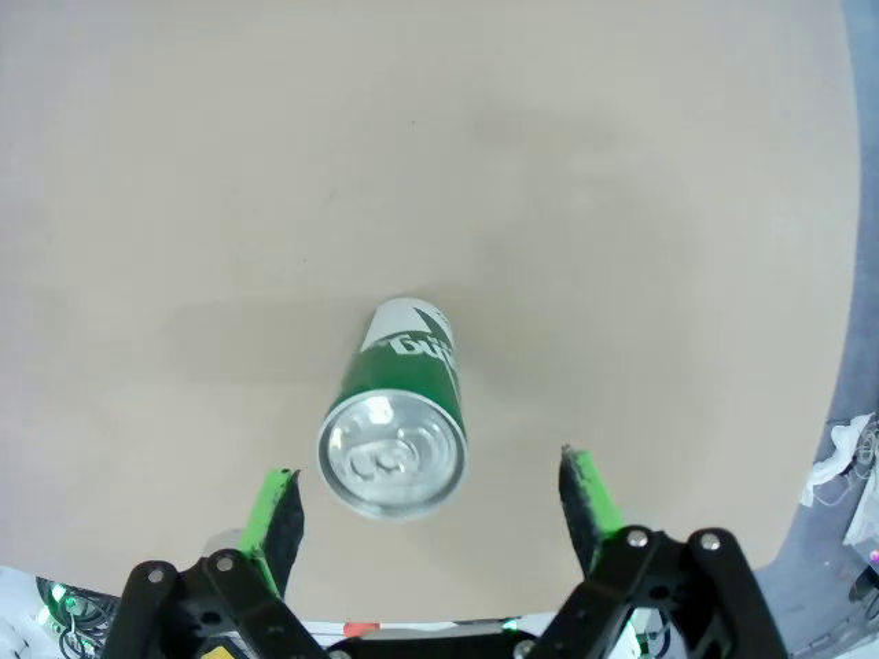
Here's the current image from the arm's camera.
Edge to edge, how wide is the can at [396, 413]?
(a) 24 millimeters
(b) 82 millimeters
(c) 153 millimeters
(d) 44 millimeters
(d)
